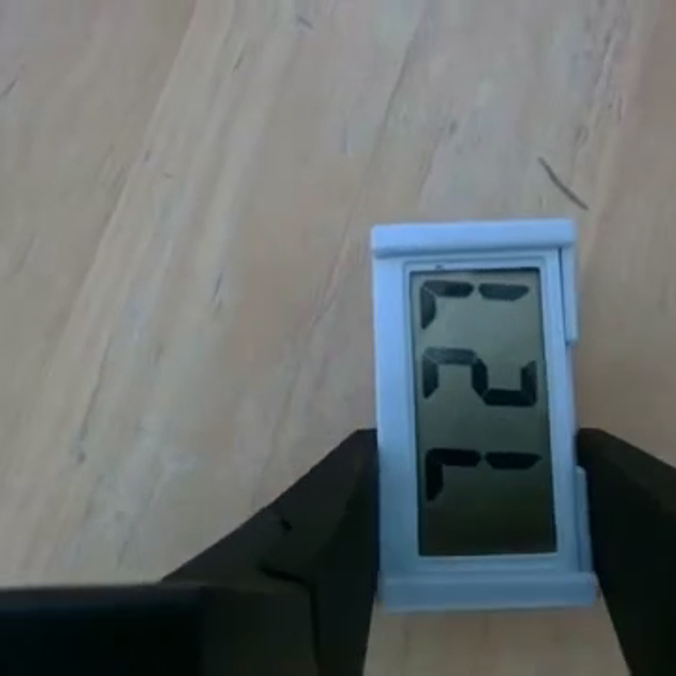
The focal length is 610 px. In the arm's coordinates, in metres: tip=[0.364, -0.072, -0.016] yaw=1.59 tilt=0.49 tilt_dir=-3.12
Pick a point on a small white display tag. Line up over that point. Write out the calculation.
Small white display tag: at (476, 442)
Where the gripper would land: (476, 450)
Error right in the picture ≈ -0.001 m
Error up in the picture ≈ 0.001 m
Picture right, in the arm's axes = (cos(yaw), sin(yaw)) = (cos(1.59), sin(1.59)) = (-0.019, 1.000)
Picture up, in the arm's axes = (-sin(yaw), cos(yaw)) = (-1.000, -0.019)
Move = error right × picture right + error up × picture up = -0.001 × (-0.019, 1.000) + 0.001 × (-1.000, -0.019) = (-0.001, -0.001) m
Target = tip + move = (0.364, -0.072) + (-0.001, -0.001) = (0.363, -0.073) m
Distance to move = √((-0.001)² + (-0.001)²) = 0.001 m
Lined up to begin with (within 0.02 m)? 0.001 < 0.02, so yes
